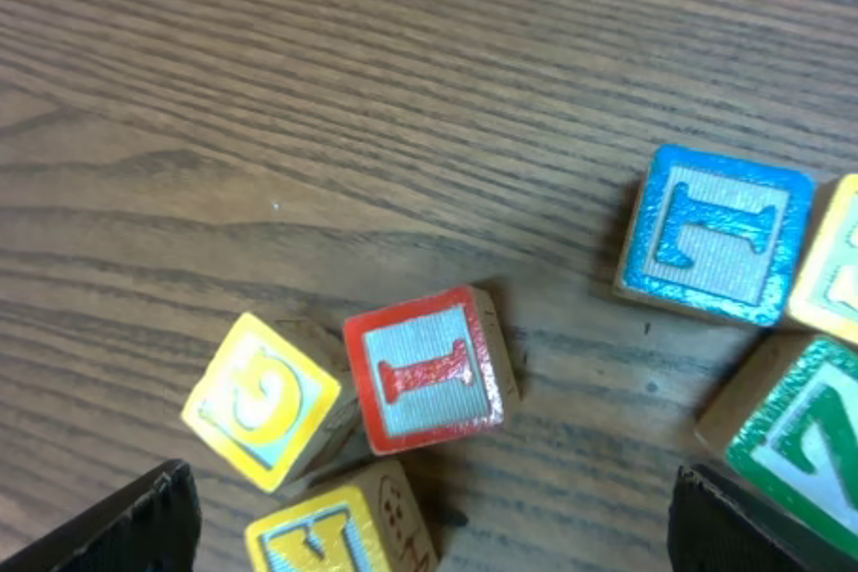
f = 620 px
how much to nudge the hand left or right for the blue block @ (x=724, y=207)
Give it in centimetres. right: 5.6
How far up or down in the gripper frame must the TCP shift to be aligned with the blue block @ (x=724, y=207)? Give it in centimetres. up: 3.3
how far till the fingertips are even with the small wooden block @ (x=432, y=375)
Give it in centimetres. 3.5
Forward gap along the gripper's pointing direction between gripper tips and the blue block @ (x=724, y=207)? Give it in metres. 0.041
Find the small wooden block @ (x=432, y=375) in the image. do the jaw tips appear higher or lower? Lower
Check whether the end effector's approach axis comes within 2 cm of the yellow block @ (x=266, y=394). No
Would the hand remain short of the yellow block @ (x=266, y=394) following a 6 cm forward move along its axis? No
